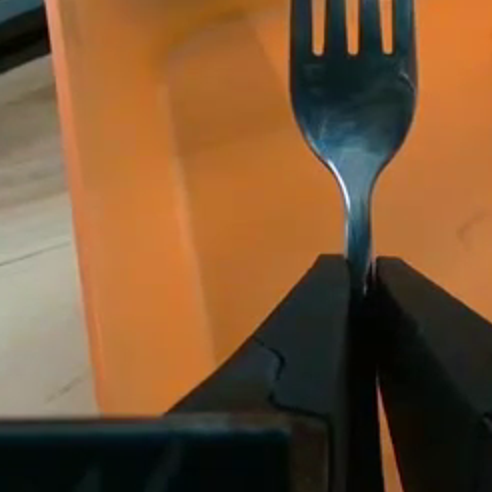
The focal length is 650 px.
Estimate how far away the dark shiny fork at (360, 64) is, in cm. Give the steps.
Physical span ≈ 2.0 cm
Edge pixels: (291, 64), (415, 64)
Span in pixels = 415 - 291 = 124 px
Distance from the camera = focal length × physical span / span in pixels = 650 × 2.0 / 124 = 10.5 cm
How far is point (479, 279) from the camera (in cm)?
15.5
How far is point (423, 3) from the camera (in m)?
0.17
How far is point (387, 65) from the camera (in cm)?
10.6
